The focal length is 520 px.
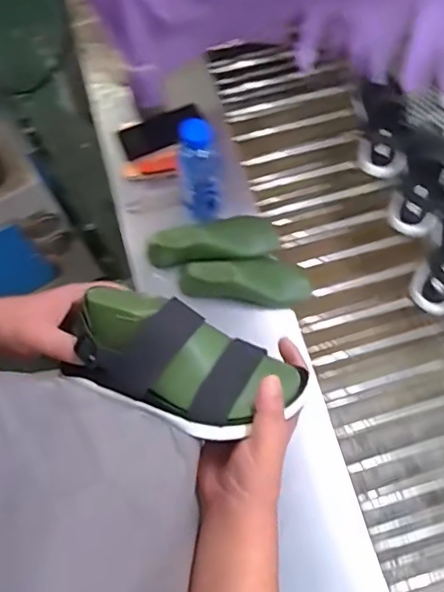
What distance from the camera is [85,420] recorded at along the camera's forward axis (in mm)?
369

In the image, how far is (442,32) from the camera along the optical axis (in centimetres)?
85.2

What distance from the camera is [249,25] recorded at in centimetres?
85.2

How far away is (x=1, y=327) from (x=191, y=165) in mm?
400

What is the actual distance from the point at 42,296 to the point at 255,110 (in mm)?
721

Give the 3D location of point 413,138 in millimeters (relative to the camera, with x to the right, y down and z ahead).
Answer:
(343, -283, 913)

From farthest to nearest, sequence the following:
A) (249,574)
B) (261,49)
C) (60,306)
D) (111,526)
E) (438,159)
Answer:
1. (261,49)
2. (438,159)
3. (60,306)
4. (249,574)
5. (111,526)

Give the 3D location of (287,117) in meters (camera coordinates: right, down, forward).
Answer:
(0.134, -0.366, 1.052)

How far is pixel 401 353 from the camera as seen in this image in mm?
1013

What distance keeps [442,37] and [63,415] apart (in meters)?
0.868

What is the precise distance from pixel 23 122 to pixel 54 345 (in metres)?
1.569

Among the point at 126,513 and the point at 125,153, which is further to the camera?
the point at 125,153

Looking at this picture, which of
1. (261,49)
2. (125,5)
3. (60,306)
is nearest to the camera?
(60,306)

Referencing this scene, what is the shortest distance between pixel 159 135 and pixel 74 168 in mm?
950

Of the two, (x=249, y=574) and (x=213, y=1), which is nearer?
(x=249, y=574)

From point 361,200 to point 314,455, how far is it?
0.504 m

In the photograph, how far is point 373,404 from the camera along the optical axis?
990 mm

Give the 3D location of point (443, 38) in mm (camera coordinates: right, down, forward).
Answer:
(378, -440, 861)

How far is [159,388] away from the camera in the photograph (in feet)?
1.460

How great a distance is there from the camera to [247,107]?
1.062 m

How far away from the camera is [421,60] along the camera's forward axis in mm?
896

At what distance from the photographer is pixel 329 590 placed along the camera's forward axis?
707 mm

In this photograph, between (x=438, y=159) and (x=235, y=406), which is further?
(x=438, y=159)
